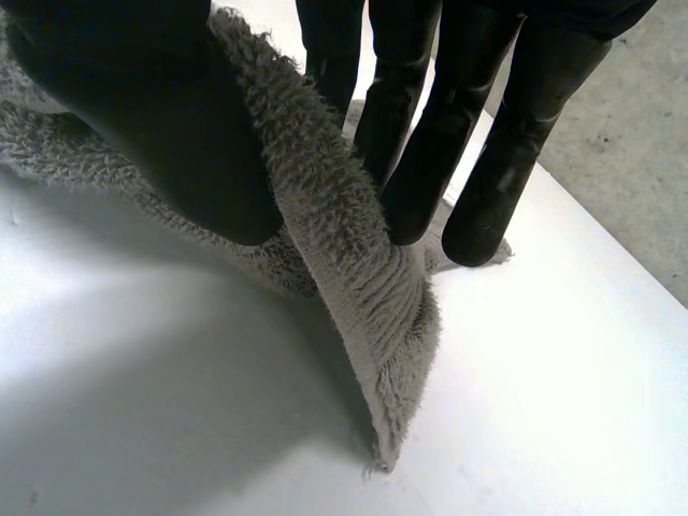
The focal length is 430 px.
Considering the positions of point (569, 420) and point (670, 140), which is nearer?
point (569, 420)

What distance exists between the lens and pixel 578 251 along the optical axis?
0.480m

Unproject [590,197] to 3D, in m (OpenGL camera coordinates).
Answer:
(0.345, 0.079, -0.579)

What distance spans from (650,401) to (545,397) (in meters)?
0.135

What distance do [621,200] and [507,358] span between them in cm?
36.8

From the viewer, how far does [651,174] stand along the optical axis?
20.89 inches

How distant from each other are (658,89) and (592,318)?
31.3 cm

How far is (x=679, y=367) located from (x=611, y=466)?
202 millimetres

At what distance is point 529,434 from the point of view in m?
0.296

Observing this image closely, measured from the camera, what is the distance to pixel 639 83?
1.698ft

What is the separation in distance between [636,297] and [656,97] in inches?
9.70

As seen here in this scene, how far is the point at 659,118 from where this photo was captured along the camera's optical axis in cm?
51.4

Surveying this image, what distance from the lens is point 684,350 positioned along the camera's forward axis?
0.461 m

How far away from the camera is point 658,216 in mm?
537

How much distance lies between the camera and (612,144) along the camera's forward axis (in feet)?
1.803

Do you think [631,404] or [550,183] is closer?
[631,404]

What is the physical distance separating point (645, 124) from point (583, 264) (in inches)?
8.51

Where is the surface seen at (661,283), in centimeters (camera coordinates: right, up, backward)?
(42.3, -3.8, -55.1)

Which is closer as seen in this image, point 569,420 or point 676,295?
point 569,420

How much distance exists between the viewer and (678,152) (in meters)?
0.509

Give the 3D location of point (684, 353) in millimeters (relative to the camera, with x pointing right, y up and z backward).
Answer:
(376, -108, -458)
